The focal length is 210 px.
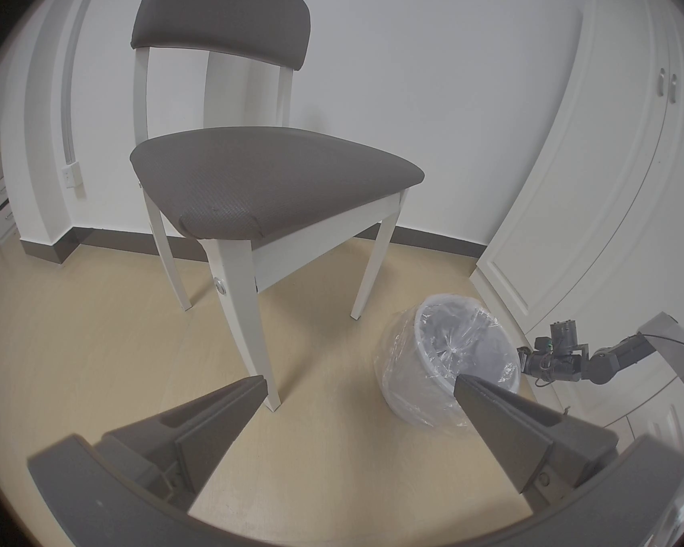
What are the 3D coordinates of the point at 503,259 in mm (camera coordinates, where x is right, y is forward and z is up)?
(646, 693, 59)

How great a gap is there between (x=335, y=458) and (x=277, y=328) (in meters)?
0.344

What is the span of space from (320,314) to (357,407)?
0.276 m

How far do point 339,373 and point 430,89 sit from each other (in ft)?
3.153

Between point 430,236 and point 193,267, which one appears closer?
point 193,267

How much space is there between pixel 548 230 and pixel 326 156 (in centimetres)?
75.4

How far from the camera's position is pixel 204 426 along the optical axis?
0.050 metres

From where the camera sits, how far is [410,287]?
776mm

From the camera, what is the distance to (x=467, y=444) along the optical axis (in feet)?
1.176

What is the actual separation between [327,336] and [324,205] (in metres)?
0.462

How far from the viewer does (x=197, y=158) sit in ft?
0.480

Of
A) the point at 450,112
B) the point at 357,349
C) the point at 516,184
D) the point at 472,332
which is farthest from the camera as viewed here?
the point at 516,184

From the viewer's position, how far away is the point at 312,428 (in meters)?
0.369

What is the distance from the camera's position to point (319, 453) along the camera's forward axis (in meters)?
0.332

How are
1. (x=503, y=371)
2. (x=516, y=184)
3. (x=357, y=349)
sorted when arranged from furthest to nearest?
1. (x=516, y=184)
2. (x=357, y=349)
3. (x=503, y=371)

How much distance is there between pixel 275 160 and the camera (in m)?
0.166

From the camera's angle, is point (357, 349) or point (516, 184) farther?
point (516, 184)

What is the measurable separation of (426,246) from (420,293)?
1.241ft

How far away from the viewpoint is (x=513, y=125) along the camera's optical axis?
0.593 metres

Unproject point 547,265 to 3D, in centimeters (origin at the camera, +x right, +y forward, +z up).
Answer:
(67.1, 48.9, 3.0)

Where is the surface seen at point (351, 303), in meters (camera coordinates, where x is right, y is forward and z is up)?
(0.028, 0.654, -0.095)

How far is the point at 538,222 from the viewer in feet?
1.735

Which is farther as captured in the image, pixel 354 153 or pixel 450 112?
pixel 450 112
